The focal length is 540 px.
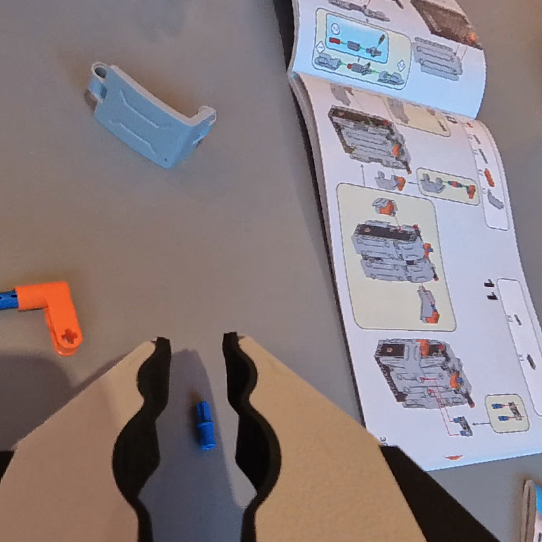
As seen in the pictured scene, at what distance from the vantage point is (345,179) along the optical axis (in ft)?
0.840

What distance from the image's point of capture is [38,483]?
7.8 cm

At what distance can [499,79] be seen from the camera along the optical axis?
0.384 m

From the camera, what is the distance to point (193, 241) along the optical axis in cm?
20.9

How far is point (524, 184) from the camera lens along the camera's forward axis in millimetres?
347

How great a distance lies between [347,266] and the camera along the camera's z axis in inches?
9.49

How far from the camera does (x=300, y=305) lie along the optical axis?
222 millimetres

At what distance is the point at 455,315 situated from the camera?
0.867 feet
